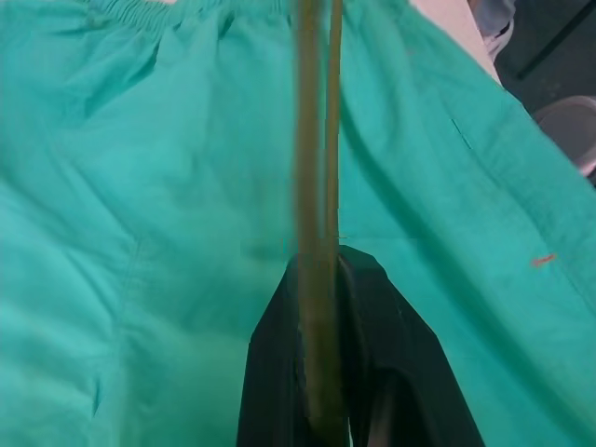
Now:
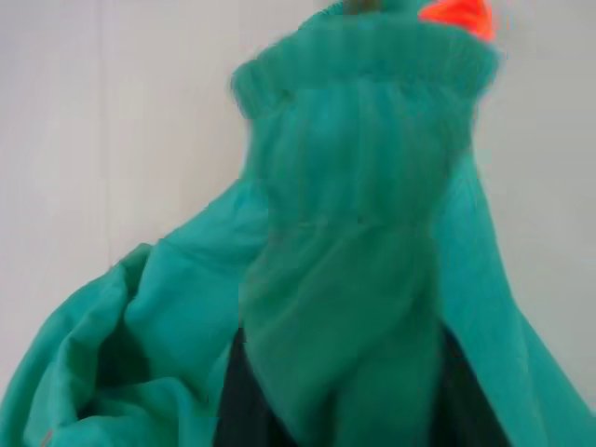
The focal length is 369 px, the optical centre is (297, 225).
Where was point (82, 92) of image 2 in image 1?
out of view
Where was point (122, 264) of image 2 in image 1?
out of view
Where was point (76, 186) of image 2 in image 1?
out of view
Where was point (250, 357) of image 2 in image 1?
moved
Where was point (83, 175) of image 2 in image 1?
out of view
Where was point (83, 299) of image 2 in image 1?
out of view
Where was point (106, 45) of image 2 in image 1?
out of view
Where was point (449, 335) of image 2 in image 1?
on the gripper
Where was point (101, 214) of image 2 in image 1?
out of view
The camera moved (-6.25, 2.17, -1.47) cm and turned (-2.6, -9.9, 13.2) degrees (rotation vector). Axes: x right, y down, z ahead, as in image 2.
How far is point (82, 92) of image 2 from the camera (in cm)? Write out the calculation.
In image 1: out of view, so can't triangulate
Depth by eye ≈ 32.1 cm
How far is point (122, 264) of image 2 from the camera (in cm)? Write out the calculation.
In image 1: out of view, so can't triangulate
Depth by eye ≈ 17.5 cm
